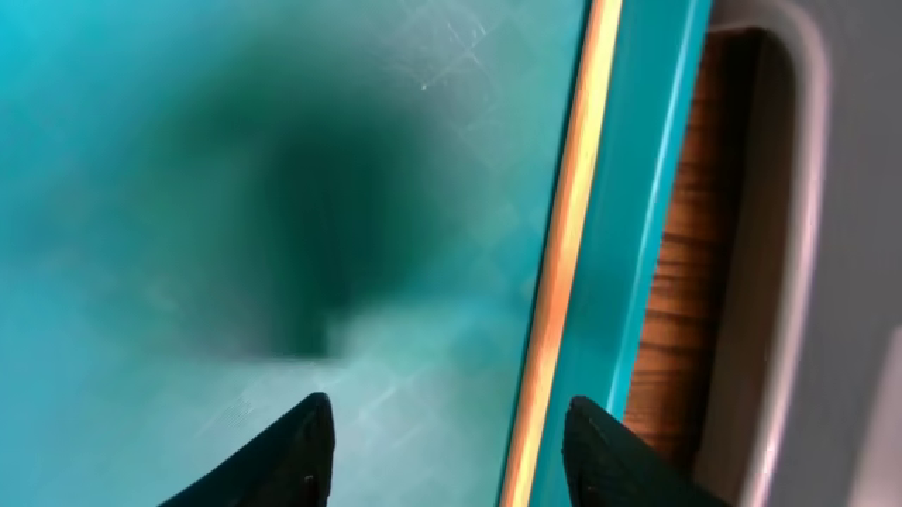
Q: Move the jaws to point at the grey dish rack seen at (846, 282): how far each way?
A: Adjust 0.071 meters to the right and 0.033 meters up.
Q: how much the gripper must go left-right, up-down and front-back for touching the teal tray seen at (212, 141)?
A: Move 0.050 meters to the left, 0.052 meters up and 0.026 meters forward.
Q: find the forward offset of the wooden chopstick from the fingertips along the gripper's pointing direction
A: The wooden chopstick: 0.030 meters.
Q: For alignment with the wooden chopstick, how should the TCP move sideways and vertically in the tool frame?
A: Translate 0.029 meters to the right and 0.024 meters up.
